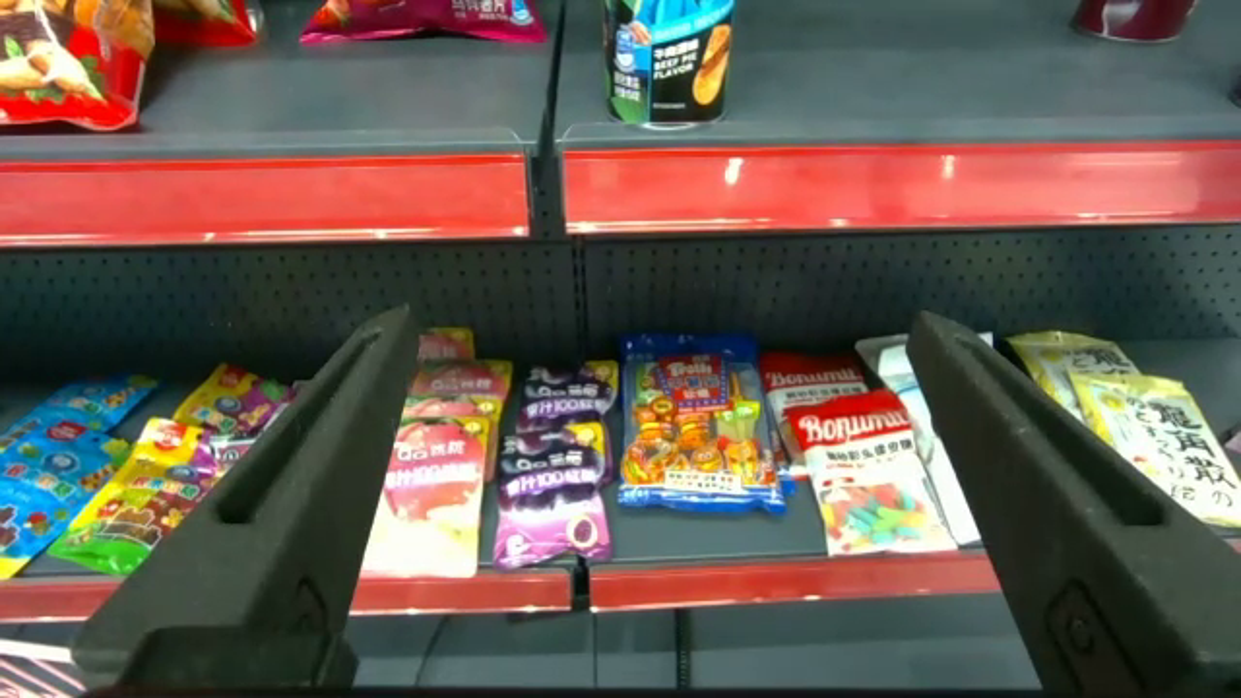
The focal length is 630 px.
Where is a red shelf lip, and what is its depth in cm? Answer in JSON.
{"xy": [972, 185], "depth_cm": 31.3}
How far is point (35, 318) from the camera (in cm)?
70.6
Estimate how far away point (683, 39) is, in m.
0.288
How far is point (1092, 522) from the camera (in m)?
0.077
